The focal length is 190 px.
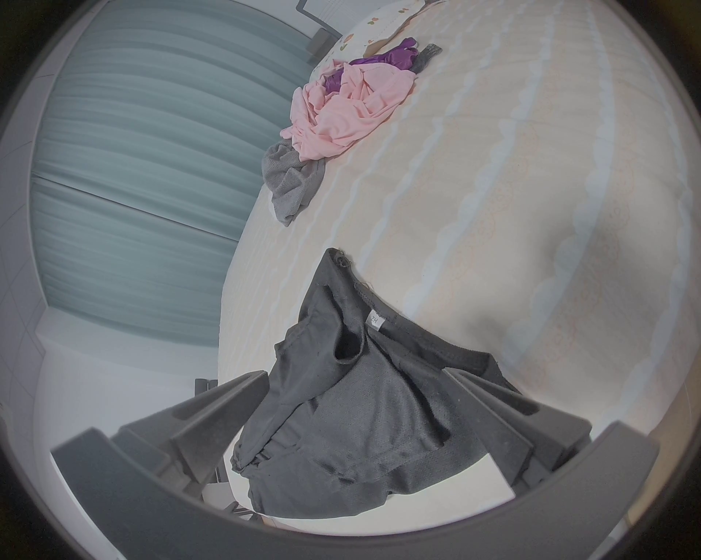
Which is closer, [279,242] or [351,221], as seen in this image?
[351,221]

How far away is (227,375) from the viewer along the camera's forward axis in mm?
615

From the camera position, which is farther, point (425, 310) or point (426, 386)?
point (425, 310)

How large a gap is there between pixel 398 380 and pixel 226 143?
64.02 inches

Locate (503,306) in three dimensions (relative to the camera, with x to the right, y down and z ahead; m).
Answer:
(0.091, 0.015, 0.093)

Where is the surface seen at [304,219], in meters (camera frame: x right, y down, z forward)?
(-0.086, -0.114, 0.340)

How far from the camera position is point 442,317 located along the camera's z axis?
122 millimetres

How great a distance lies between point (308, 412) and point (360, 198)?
266mm

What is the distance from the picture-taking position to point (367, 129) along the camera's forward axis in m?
0.243

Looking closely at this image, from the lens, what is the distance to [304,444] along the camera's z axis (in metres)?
0.172

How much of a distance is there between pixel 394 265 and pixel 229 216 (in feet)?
5.349

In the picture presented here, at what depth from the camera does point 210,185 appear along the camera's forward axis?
111.9cm

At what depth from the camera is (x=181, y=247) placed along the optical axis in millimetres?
1269

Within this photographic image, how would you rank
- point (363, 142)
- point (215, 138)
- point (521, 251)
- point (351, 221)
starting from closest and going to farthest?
point (521, 251) → point (351, 221) → point (363, 142) → point (215, 138)

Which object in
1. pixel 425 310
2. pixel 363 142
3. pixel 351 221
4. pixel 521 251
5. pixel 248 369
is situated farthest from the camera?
pixel 248 369

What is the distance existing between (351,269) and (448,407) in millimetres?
154

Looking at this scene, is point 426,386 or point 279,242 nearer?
point 426,386

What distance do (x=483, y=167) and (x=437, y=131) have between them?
0.256ft

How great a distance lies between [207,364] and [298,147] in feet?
8.858

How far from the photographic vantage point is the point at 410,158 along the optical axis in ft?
0.575

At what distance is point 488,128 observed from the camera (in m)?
0.112

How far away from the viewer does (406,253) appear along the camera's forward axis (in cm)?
15.6

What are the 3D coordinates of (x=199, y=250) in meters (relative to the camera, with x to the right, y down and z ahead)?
(-1.316, -0.261, 1.365)
